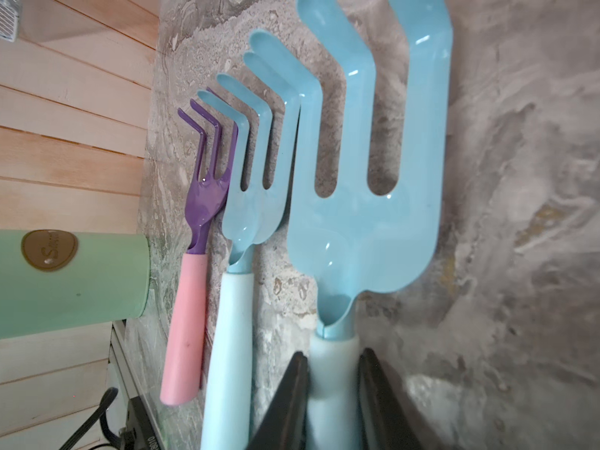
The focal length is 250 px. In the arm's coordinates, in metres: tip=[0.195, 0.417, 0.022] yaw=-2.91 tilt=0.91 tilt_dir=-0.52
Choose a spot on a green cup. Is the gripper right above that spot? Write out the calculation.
Green cup: at (67, 284)
Spot straight below the gripper: (355, 356)
Offset right in the picture ≈ -0.321 m
Offset up in the picture ≈ 0.005 m
Picture right, in the arm's axes = (cos(yaw), sin(yaw)) = (cos(-2.91), sin(-2.91)) = (-0.973, -0.230)
Picture up, in the arm's axes = (-sin(yaw), cos(yaw)) = (0.230, -0.973)
Move = offset right · picture right + offset up · picture up = -0.321 · (-0.973, -0.230) + 0.005 · (0.230, -0.973) = (0.313, 0.069) m
Goal = tip + move = (0.195, 0.417) + (0.313, 0.069) = (0.508, 0.486) m
Length of the move = √(0.313² + 0.069²) = 0.321 m
Lined up (within 0.02 m)? 0.321 ≥ 0.02, so no
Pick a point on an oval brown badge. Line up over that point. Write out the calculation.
Oval brown badge: at (48, 249)
Spot straight below the gripper: (355, 356)
Offset right in the picture ≈ -0.333 m
Offset up in the picture ≈ 0.039 m
Picture right, in the arm's axes = (cos(yaw), sin(yaw)) = (cos(-2.91), sin(-2.91)) = (-0.973, -0.230)
Picture up, in the arm's axes = (-sin(yaw), cos(yaw)) = (0.230, -0.973)
Move = offset right · picture right + offset up · picture up = -0.333 · (-0.973, -0.230) + 0.039 · (0.230, -0.973) = (0.333, 0.039) m
Goal = tip + move = (0.195, 0.417) + (0.333, 0.039) = (0.528, 0.456) m
Length of the move = √(0.333² + 0.039²) = 0.335 m
Lined up before the move (within 0.02 m)? 0.335 ≥ 0.02, so no
